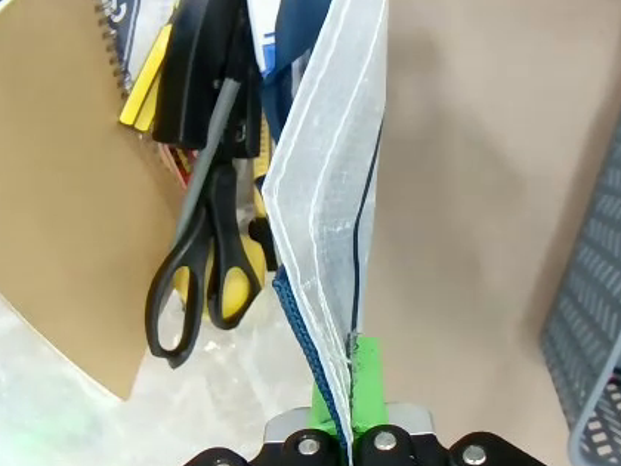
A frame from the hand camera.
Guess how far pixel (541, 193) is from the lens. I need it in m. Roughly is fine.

0.33m

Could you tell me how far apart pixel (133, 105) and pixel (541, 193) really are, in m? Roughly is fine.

0.26m

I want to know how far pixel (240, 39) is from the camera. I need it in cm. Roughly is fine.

26cm

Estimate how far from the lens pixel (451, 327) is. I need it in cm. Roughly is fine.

35cm

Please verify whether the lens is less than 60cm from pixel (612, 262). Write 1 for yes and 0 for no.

1

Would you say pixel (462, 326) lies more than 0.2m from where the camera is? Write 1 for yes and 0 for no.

1

